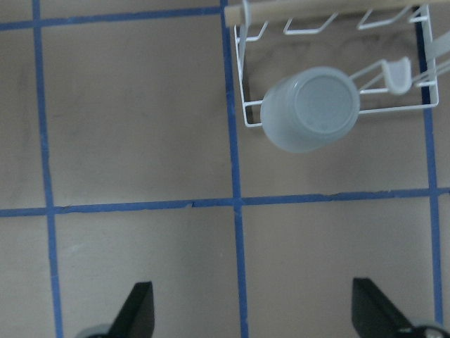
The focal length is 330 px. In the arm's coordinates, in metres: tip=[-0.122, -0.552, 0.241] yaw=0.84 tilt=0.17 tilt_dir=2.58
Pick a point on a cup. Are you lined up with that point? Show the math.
Cup: at (312, 108)
Going straight down, the gripper lands at: (243, 226)
Gap right in the image ≈ 0.053 m
Gap up in the image ≈ 0.108 m
Image right, in the arm's axes = (cos(yaw), sin(yaw)) = (cos(0.84), sin(0.84)) = (0.667, 0.745)
Image up, in the arm's axes = (-sin(yaw), cos(yaw)) = (-0.745, 0.667)
Move = gap right · image right + gap up · image up = 0.053 · (0.667, 0.745) + 0.108 · (-0.745, 0.667) = (-0.045, 0.112) m
New position = tip + move = (-0.122, -0.552) + (-0.045, 0.112) = (-0.167, -0.440) m
Length of the move = √((-0.045)² + 0.112²) = 0.121 m
Lined up (within 0.02 m)? 0.121 ≥ 0.02, so no
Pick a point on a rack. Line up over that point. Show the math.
Rack: at (242, 84)
Going straight down, the gripper lands at: (243, 226)
Gap right in the image ≈ 0.003 m
Gap up in the image ≈ 0.175 m
Image right, in the arm's axes = (cos(yaw), sin(yaw)) = (cos(0.84), sin(0.84)) = (0.667, 0.745)
Image up, in the arm's axes = (-sin(yaw), cos(yaw)) = (-0.745, 0.667)
Move = gap right · image right + gap up · image up = 0.003 · (0.667, 0.745) + 0.175 · (-0.745, 0.667) = (-0.128, 0.119) m
New position = tip + move = (-0.122, -0.552) + (-0.128, 0.119) = (-0.250, -0.433) m
Length of the move = √((-0.128)² + 0.119²) = 0.175 m
Lined up to begin with (within 0.02 m)? 0.175 ≥ 0.02, so no
